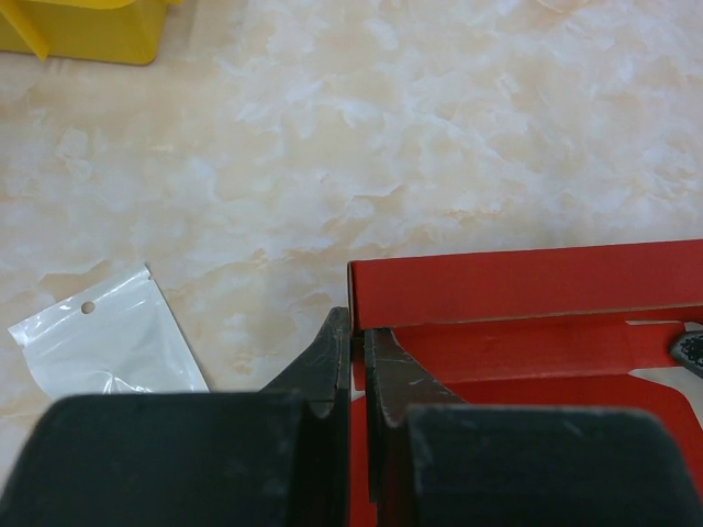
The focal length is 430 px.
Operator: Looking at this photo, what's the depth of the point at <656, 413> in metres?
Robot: 0.182 m
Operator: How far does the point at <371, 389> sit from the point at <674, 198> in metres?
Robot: 0.245 m
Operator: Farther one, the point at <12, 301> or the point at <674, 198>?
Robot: The point at <674, 198>
